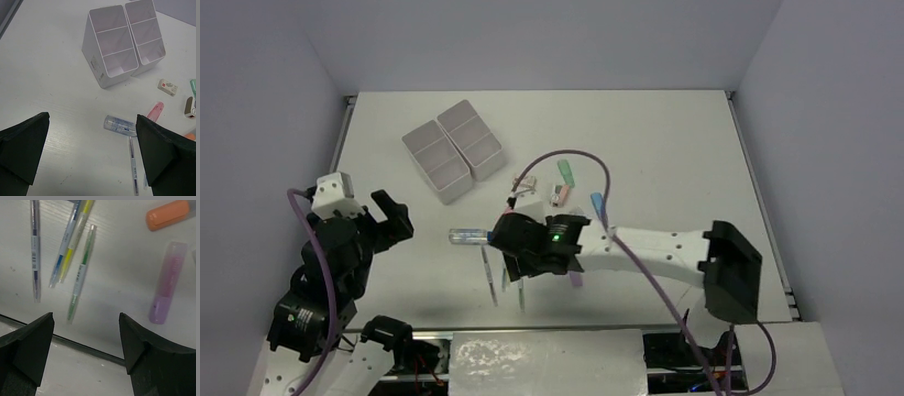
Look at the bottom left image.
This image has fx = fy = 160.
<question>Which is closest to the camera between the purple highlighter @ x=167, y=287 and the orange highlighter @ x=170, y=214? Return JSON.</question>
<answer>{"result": "orange highlighter"}</answer>
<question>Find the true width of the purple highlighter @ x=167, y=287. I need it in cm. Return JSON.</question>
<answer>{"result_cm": 2.3}</answer>
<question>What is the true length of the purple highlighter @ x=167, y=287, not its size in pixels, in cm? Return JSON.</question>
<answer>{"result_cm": 11.4}</answer>
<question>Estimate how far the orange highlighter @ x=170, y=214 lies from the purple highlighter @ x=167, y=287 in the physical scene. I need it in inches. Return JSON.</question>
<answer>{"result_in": 3.6}</answer>
